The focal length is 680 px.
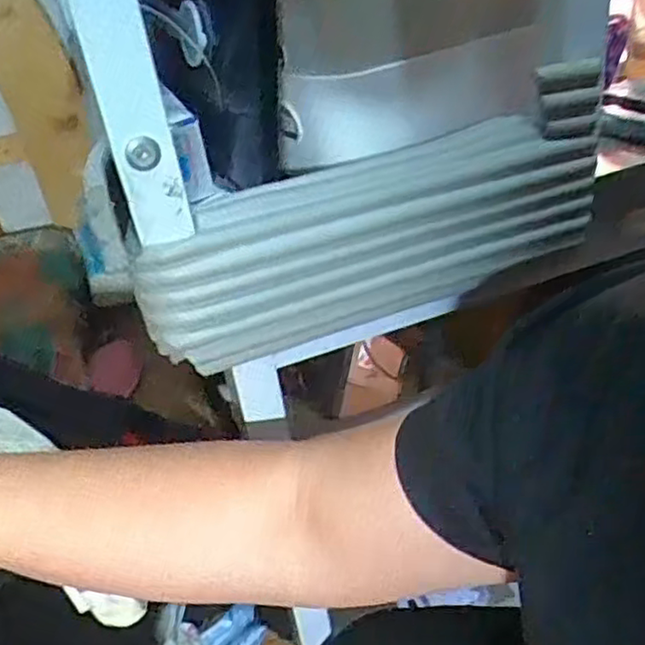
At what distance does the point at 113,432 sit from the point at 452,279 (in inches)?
12.18

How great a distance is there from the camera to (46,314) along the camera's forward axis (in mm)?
964

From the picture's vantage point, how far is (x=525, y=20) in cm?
36.3

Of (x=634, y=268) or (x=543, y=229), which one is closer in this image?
(x=543, y=229)

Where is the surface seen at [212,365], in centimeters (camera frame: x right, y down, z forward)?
(-5.5, 2.1, 33.9)

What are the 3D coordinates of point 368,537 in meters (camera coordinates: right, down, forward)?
(0.021, 0.098, 0.311)

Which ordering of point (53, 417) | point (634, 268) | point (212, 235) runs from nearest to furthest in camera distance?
point (212, 235)
point (634, 268)
point (53, 417)

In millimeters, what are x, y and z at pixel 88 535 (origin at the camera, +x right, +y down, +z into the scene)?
(-114, 104, 331)

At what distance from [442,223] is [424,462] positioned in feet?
0.397

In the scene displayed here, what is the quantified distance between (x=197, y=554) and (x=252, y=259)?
145 millimetres

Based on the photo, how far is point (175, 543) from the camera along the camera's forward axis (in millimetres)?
330

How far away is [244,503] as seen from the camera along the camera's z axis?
0.331m

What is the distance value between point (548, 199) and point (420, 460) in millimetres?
159

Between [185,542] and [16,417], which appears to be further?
[16,417]

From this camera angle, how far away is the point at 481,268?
366 millimetres

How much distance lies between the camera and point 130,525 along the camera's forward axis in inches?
13.08

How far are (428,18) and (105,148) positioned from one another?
0.170m

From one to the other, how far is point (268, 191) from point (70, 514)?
0.184 meters

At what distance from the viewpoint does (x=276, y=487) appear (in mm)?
330

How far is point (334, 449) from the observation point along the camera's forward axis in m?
0.338

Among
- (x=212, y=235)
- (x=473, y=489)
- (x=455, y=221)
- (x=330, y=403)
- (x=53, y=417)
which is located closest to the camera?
(x=473, y=489)

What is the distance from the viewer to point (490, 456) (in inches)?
10.39

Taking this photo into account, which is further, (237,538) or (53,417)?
(53,417)
